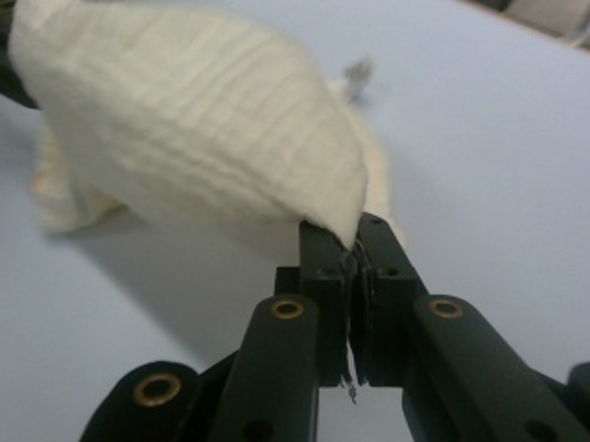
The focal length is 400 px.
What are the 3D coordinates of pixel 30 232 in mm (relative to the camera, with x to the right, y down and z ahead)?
(-152, 7, 232)

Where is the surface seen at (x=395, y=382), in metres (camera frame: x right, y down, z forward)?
(0.020, 0.031, 0.077)

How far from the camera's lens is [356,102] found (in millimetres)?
289

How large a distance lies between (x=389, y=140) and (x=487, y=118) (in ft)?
0.246

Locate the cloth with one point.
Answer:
(192,118)

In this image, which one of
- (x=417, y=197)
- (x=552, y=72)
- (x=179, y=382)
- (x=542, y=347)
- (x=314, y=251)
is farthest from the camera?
(x=552, y=72)

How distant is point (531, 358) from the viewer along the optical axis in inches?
7.45

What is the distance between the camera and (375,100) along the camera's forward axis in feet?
0.950

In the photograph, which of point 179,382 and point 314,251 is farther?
point 314,251

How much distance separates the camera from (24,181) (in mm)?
253

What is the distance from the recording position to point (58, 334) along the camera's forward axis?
0.201m

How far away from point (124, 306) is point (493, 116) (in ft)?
0.875

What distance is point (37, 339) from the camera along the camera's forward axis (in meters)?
0.200

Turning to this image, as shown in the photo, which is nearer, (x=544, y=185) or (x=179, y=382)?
(x=179, y=382)

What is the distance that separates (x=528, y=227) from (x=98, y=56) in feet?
0.752

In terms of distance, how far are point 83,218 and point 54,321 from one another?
0.186 ft

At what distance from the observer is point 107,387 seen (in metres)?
0.187

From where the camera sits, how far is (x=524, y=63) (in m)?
0.310
